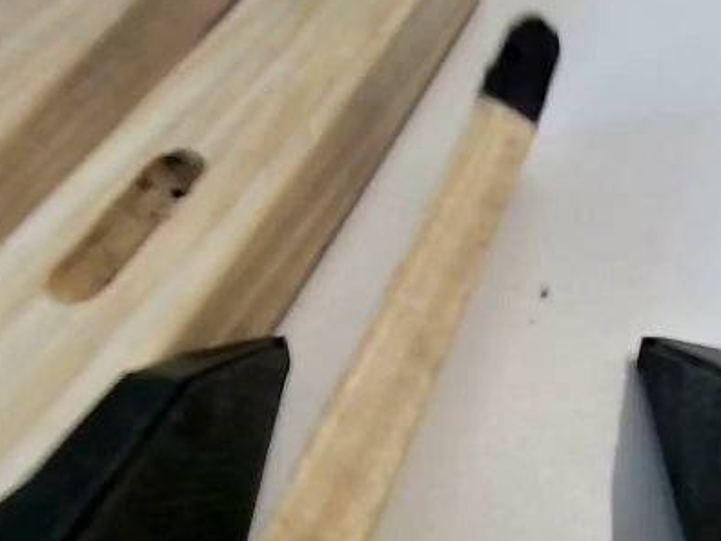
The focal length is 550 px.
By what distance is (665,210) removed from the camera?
10.2 cm

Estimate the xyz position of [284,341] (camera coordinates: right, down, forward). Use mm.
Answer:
(-13, 12, 98)

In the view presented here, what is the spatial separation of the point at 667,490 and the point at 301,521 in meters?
0.06

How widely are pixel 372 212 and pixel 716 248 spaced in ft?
0.22

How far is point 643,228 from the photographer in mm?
101

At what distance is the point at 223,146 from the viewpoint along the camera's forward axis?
0.345ft

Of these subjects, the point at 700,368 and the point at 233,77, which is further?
the point at 233,77

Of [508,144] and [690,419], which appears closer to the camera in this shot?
[690,419]

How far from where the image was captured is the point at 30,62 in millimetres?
119

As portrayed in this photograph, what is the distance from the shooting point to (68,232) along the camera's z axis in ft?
0.33

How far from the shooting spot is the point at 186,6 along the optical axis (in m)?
0.14

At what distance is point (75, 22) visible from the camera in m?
0.12

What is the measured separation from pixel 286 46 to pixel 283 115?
0.77 inches

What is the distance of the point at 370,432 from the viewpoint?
7.1cm

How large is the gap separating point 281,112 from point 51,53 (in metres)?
0.05

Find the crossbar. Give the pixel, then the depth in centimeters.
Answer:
[385, 403], 7.3 centimeters

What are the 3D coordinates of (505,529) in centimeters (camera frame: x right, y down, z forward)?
(2.1, 3.8, 7.6)
